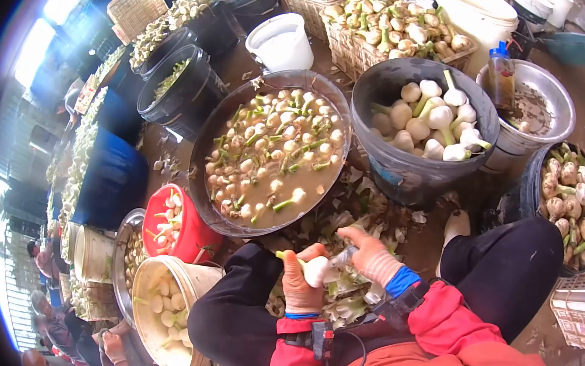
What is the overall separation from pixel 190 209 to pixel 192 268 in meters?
0.232

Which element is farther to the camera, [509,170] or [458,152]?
[509,170]

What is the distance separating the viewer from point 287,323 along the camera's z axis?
341 millimetres

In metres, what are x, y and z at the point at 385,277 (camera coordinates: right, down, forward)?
(0.151, 0.156, 0.332)

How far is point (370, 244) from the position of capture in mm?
374

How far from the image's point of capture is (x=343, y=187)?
0.748m

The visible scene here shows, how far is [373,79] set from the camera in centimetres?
49.1

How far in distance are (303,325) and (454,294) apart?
25.4 cm

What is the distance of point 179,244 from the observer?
0.623 meters

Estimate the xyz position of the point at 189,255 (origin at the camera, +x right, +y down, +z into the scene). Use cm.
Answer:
(-34.6, 22.5, 67.2)

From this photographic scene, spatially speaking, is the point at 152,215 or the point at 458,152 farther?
the point at 152,215

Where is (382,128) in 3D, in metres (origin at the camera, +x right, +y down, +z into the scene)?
(0.233, -0.150, 0.565)

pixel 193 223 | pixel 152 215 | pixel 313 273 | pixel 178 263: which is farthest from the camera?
pixel 152 215

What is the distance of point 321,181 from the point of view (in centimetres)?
66.4

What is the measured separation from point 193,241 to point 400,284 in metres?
0.632

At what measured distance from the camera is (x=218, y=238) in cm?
76.5

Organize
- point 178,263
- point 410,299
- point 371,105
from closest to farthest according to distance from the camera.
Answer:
point 410,299, point 178,263, point 371,105

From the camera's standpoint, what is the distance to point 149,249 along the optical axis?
70.3cm

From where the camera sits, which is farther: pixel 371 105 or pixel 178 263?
pixel 371 105

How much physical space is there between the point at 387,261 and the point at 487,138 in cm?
36.5

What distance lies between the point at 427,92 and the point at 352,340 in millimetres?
584

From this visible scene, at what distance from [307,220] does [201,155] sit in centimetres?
50.6

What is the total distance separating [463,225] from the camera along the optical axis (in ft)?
1.736
